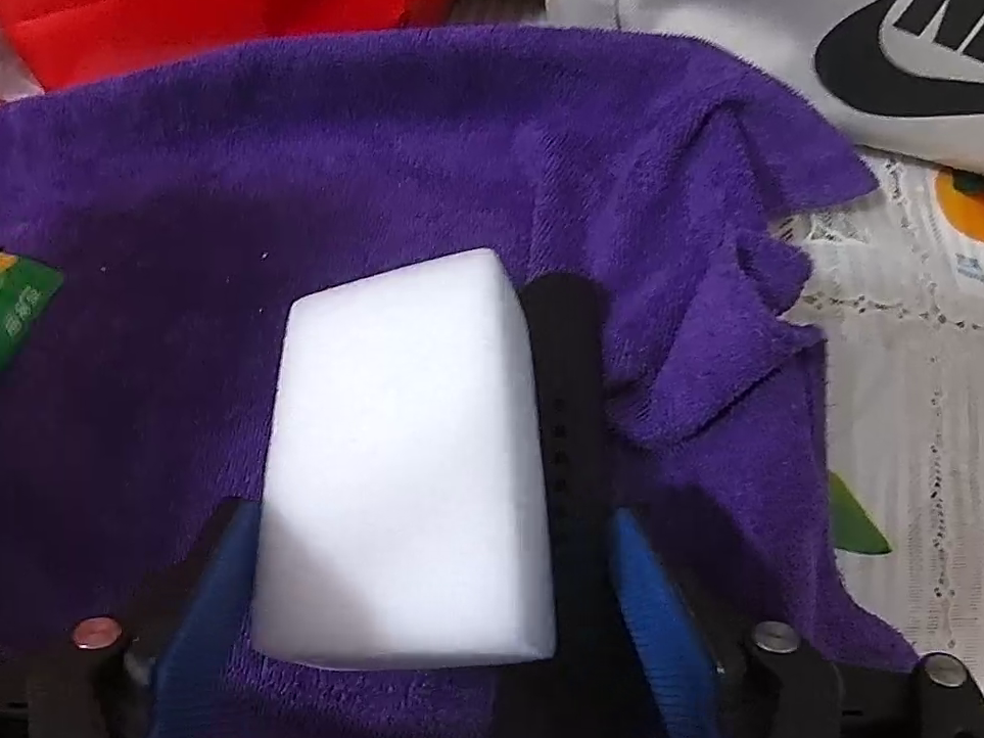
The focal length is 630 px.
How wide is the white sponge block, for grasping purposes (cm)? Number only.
5.3
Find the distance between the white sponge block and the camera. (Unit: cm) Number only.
10.0
